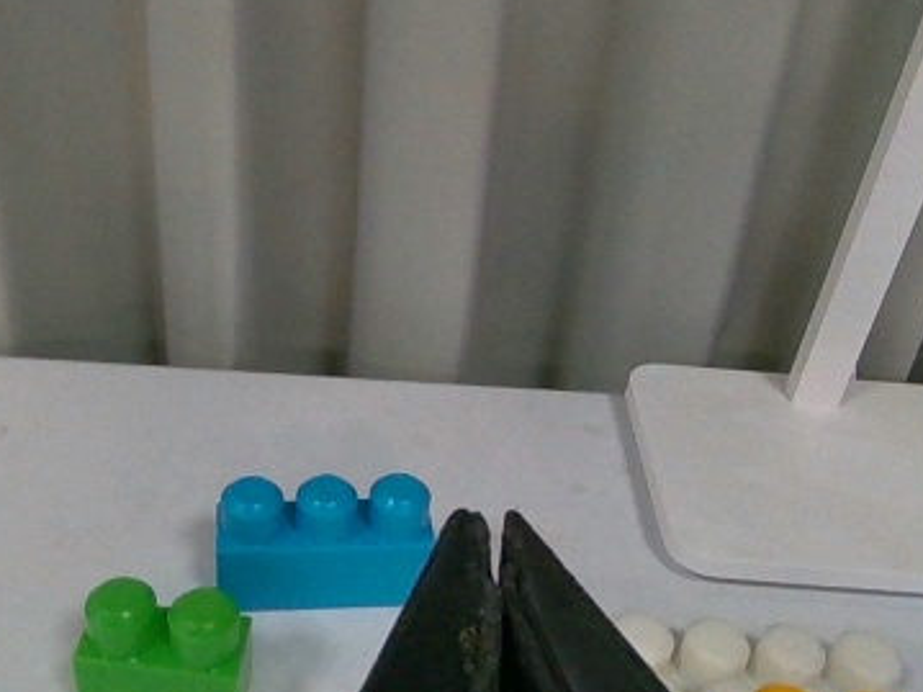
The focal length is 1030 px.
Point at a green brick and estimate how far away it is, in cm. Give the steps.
Position in the image: (158, 667)
Edges: (79, 644), (247, 668)
Apparent span = √((247 - 79)² + (668 - 644)²) = 170 px
Actual span ≈ 6.6 cm
Depth = focal length · actual span / apparent span = 1030 · 6.6 / 170 = 40.0 cm
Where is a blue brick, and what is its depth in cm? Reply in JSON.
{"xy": [335, 546], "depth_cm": 44.9}
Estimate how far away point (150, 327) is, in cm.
71.6
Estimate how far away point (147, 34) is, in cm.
58.8
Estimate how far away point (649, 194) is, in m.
0.613
